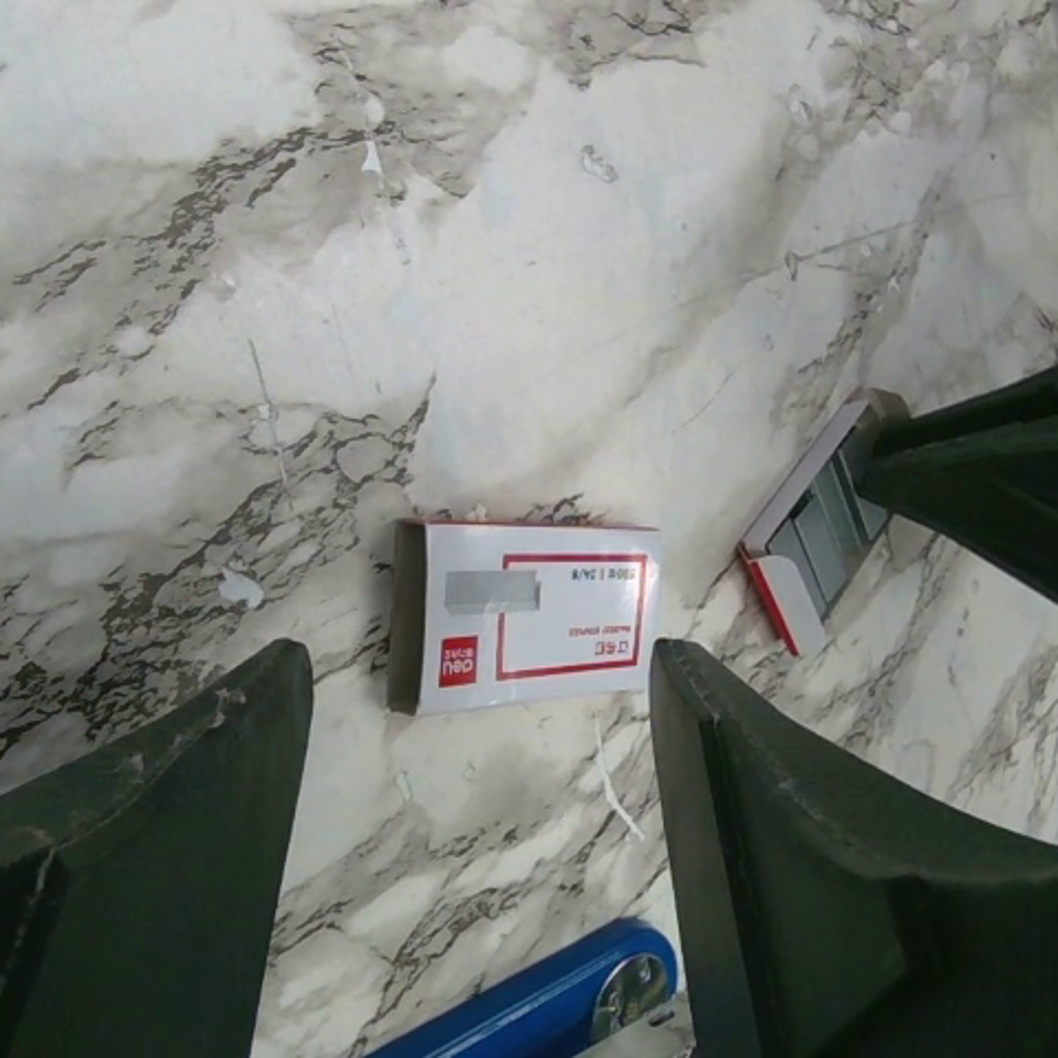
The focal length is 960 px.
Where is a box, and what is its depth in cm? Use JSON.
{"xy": [525, 600], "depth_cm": 20.5}
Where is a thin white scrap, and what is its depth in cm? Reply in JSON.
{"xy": [609, 792], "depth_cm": 24.3}
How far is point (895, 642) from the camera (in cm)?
33.2
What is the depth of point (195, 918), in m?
0.094
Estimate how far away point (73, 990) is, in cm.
6.9
